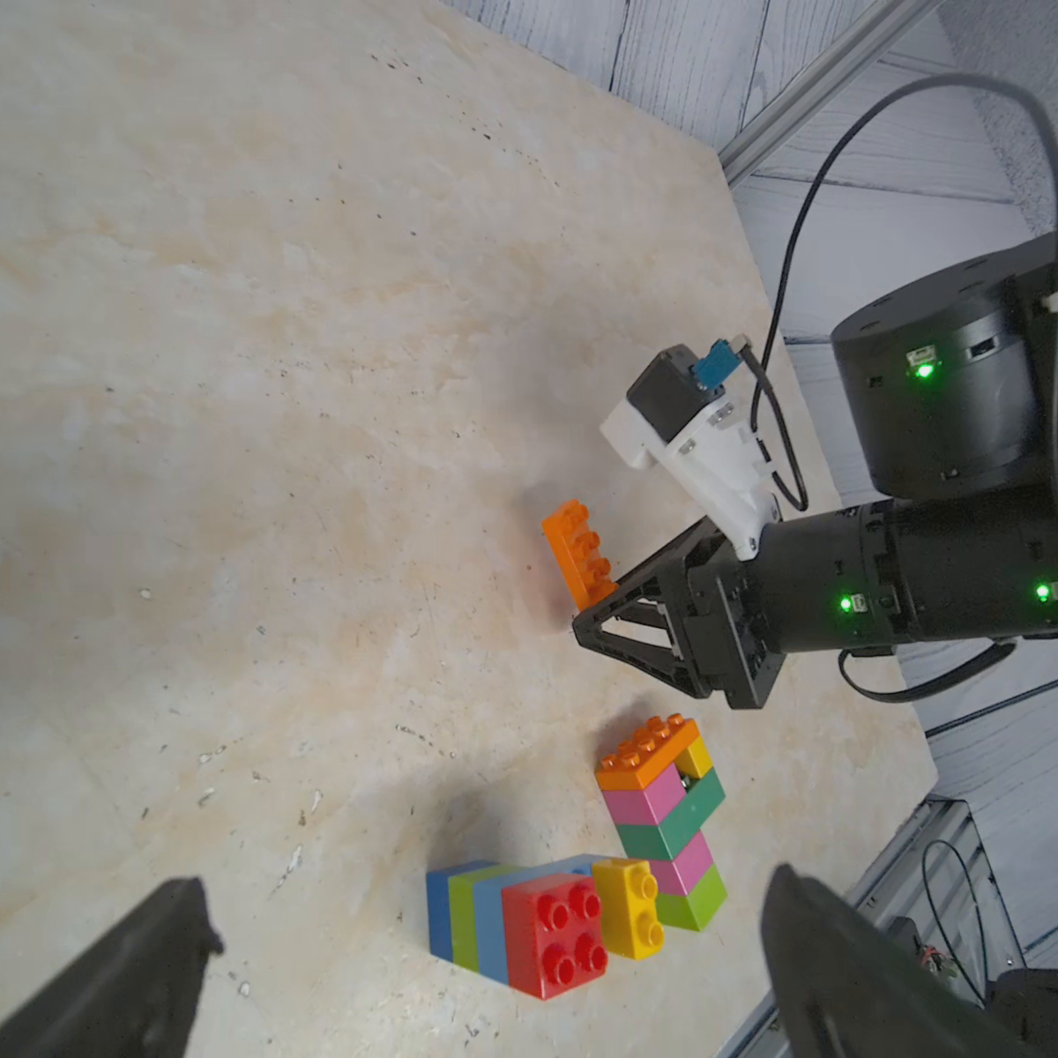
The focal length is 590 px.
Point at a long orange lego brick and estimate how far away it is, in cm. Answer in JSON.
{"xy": [661, 740], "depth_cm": 33.9}
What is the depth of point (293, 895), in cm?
23.2
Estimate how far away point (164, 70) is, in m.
0.30
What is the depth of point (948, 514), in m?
0.21
